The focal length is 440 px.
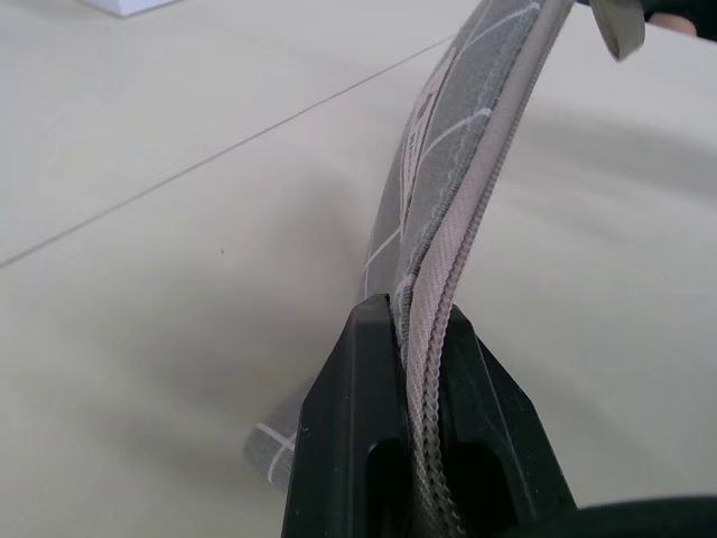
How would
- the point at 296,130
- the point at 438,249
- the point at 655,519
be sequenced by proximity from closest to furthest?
the point at 655,519, the point at 438,249, the point at 296,130

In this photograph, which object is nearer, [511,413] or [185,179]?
[511,413]

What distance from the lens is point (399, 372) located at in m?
0.066

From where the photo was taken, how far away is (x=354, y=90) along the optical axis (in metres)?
0.317

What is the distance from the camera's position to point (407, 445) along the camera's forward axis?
5.7 centimetres

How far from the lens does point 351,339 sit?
0.231 feet

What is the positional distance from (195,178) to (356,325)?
0.664 ft

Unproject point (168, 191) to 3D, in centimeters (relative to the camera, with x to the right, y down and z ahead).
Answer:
(-10.2, -4.2, 23.6)

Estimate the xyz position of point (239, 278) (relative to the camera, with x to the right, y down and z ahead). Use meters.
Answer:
(-0.054, 0.004, 0.198)

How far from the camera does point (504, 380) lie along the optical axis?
0.064 meters

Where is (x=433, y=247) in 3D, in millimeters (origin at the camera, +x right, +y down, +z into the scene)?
(11, -4, 69)

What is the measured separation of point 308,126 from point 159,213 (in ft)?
0.362

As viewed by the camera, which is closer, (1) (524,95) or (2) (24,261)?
(1) (524,95)

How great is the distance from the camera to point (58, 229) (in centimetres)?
21.4

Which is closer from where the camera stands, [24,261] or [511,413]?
[511,413]

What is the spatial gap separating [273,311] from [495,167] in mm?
133

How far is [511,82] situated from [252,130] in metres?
0.231

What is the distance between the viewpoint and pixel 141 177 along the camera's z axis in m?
0.243

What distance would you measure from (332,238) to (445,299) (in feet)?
0.505

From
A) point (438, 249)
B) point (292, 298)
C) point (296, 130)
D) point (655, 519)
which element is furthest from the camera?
point (296, 130)

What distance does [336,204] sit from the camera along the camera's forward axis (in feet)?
0.766

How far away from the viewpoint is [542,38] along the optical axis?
7.1 cm
